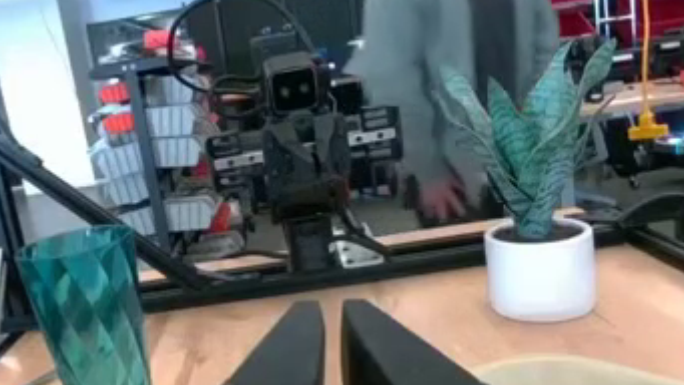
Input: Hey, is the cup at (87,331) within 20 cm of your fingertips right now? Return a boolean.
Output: false
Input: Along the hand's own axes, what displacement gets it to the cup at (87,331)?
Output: 13.8 cm left, 18.3 cm down, 30.0 cm forward
